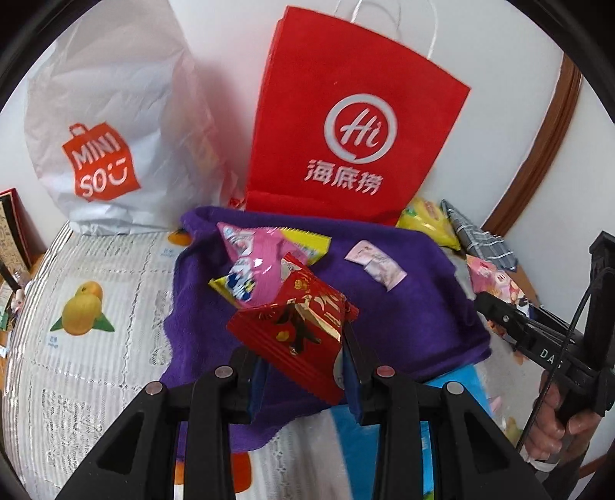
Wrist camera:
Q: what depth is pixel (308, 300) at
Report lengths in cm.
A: Somewhere near 9.9 cm.
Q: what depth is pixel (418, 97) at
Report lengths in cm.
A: Somewhere near 18.8 cm.
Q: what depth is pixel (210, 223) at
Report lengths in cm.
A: Somewhere near 22.3 cm.
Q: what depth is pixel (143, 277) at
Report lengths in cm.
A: Somewhere near 20.4 cm.
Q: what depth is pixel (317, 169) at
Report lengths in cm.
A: Somewhere near 25.7 cm.
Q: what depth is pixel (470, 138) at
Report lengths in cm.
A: Somewhere near 34.6 cm.
